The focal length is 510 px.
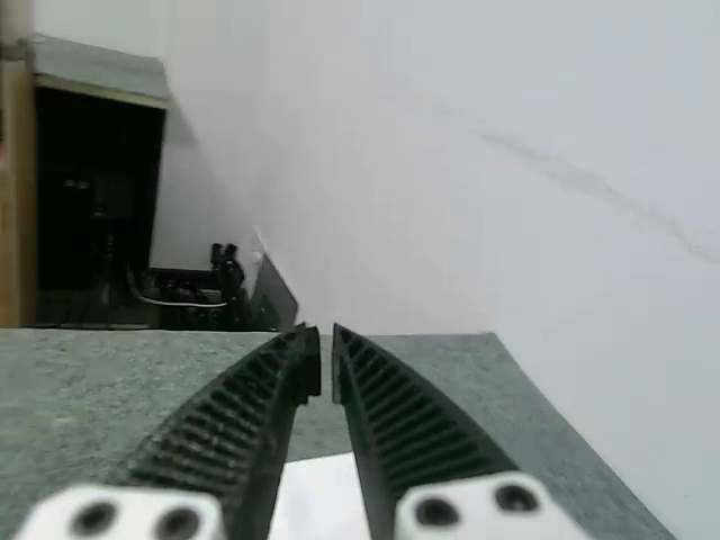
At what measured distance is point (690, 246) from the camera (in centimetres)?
41.0

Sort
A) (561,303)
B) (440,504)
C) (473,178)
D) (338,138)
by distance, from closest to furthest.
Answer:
(440,504), (561,303), (473,178), (338,138)

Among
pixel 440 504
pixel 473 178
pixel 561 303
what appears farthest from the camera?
pixel 473 178

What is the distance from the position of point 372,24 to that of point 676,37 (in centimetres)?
48.8

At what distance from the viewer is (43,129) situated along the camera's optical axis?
3.729 feet

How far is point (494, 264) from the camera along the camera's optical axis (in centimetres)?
59.2

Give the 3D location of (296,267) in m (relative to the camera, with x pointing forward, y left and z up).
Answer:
(1.068, 0.119, -0.008)

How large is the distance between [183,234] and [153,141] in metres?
0.286

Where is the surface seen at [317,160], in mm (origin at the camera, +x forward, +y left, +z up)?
(973, 68, 196)

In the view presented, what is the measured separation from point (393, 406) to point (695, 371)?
40.9cm

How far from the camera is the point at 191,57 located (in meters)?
1.273

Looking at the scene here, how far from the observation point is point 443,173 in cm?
66.6

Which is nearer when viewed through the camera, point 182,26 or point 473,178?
point 473,178

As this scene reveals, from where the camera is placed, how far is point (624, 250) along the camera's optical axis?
0.457 metres

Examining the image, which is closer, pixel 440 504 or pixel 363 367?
pixel 440 504

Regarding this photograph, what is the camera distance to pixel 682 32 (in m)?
0.408

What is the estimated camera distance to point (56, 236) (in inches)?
50.60

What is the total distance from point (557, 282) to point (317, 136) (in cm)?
59.1

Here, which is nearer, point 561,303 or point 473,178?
point 561,303

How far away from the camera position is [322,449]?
401mm

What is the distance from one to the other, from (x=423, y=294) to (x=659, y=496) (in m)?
0.357

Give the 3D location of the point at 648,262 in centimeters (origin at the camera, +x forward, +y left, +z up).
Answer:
(43.9, -25.3, 0.0)

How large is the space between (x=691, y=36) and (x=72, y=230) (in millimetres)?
1327
